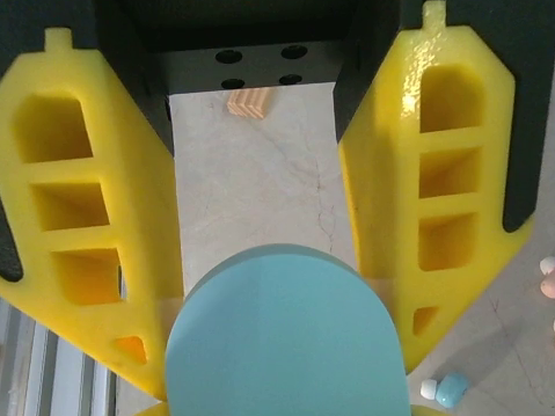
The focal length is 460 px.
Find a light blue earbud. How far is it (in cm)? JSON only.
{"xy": [448, 389], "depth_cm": 26.8}
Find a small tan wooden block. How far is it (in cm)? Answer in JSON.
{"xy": [250, 102], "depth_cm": 35.9}
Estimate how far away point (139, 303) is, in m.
0.076
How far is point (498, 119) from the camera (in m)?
0.072
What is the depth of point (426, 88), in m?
0.074
